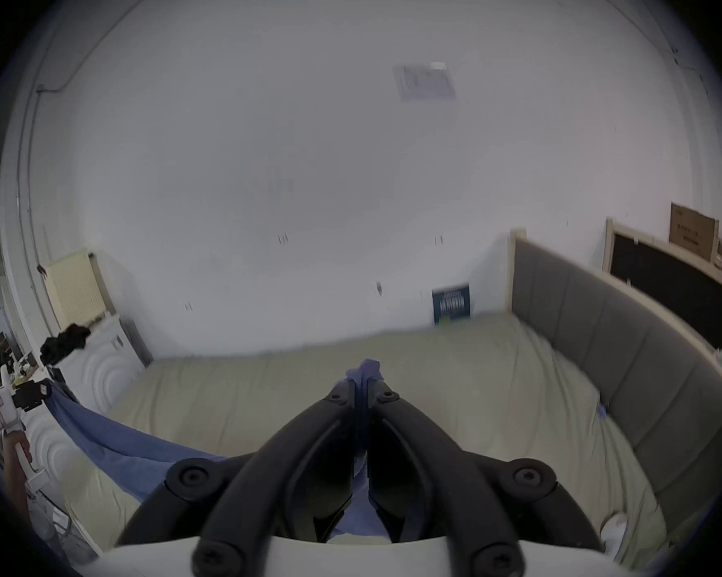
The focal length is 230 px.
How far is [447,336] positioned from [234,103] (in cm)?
128.4

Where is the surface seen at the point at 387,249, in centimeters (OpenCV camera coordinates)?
(10.7, -15.5, 91.6)

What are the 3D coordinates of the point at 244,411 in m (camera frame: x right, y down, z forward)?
(-0.406, 0.431, 0.679)

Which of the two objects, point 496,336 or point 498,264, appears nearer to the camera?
point 496,336

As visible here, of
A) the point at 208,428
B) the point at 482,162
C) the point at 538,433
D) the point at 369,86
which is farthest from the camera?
the point at 482,162

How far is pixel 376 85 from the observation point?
2.157 feet

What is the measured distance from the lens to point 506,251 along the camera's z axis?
0.915 meters

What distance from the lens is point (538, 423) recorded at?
1.355 ft

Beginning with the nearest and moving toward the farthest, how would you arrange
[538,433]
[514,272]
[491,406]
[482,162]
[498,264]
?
[538,433]
[491,406]
[482,162]
[514,272]
[498,264]

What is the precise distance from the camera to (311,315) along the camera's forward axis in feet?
3.351

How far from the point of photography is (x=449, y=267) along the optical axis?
3.109ft

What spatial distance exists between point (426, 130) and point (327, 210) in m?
0.497

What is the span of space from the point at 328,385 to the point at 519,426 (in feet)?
1.993

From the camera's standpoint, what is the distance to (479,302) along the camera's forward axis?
39.77 inches

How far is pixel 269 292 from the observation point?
977mm

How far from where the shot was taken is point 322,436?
0.066m

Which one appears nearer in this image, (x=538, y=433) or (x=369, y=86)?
(x=538, y=433)

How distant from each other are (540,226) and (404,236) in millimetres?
685

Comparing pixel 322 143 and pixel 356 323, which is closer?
pixel 322 143

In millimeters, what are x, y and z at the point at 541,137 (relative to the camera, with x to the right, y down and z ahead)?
(827, -682, 701)

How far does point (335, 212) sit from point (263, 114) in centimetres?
50.3

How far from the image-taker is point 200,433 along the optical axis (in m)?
0.578

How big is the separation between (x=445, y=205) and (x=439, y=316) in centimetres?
49.3
